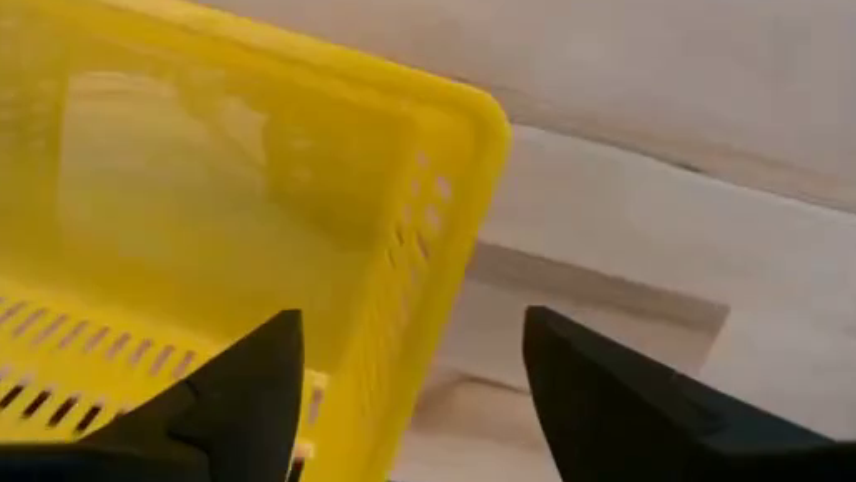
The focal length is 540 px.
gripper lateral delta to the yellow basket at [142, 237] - 9cm to the left
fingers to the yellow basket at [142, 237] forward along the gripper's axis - 7cm
